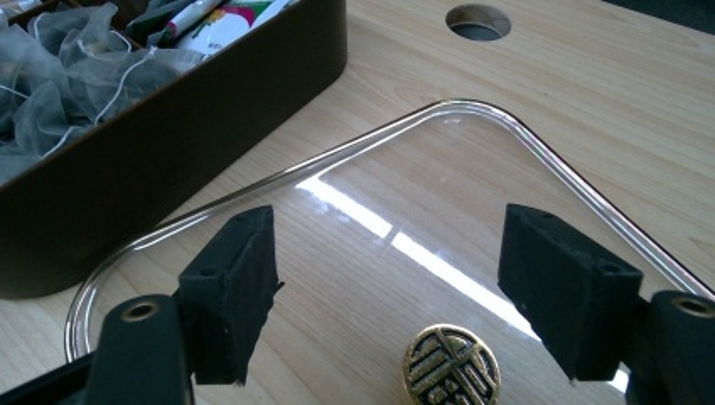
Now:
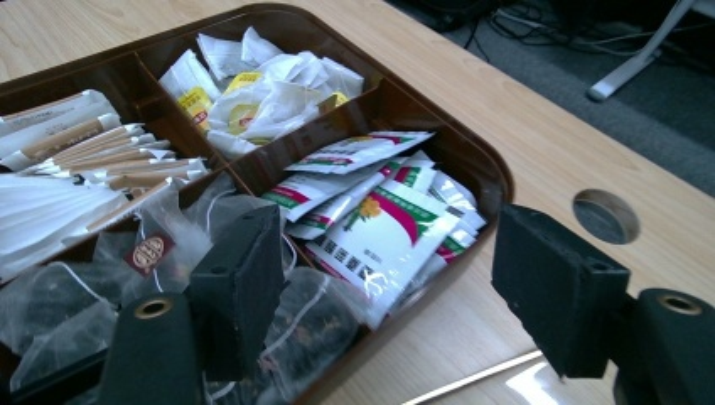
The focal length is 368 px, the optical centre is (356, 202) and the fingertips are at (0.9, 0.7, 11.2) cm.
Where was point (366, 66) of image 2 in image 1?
out of view
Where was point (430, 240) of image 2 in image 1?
[266, 17]
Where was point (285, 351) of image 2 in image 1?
[112, 111]
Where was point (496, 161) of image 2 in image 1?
out of view
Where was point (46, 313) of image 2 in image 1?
out of view
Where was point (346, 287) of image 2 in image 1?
[177, 57]
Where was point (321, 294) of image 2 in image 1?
[146, 59]
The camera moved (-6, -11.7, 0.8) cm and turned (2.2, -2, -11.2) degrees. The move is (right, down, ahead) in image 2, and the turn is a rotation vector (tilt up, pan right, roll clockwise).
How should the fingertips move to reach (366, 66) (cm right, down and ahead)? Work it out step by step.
Same point in image 1: out of view, so can't triangulate
Estimated depth ≈ 26.5 cm
Right of the camera = (x − centre x) × depth / focal length = (366 − 356) × 26.5 / 368 = 0.7 cm
Down from the camera = (y − centre y) × depth / focal length = (66 − 202) × 26.5 / 368 = -9.8 cm
Offset = (right, down, depth) − fingertips = (0.7, -9.8, 26.5) − (0.9, 0.7, 11.2) = (-0.2, -10.5, 15.3) cm
Between the fingers? no
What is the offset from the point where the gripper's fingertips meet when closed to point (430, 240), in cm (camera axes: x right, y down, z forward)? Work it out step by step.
Same point in image 1: (266, 17)
Lens distortion: small
With the camera's turn undone = (266, 17) rotated by (-2.2, 2, 11.2) degrees = (316, 23)
Disparity in y = 23 − 240 = -217 px
Pixels from centre = 23 − 202 = -179 px
Depth = (focal length × move down − pixels from centre × move ahead) / disparity = (368 × (-11.7) − (-179) × 0.8) / (-217) = (-4305.6 − (-143.2)) / (-217) = -4162.4 / (-217) = 19.2 cm
Right of the camera = (x − centre x) × depth / focal length = (430 − 356) × 19.2 / 368 = 3.9 cm
Down from the camera = (y − centre y) × depth / focal length = (240 − 202) × 19.2 / 368 = 2.0 cm
Offset = (right, down, depth) − fingertips = (3.9, 2.0, 19.2) − (0.9, 0.7, 11.2) = (3.0, 1.3, 8.0) cm
Between the fingers? no
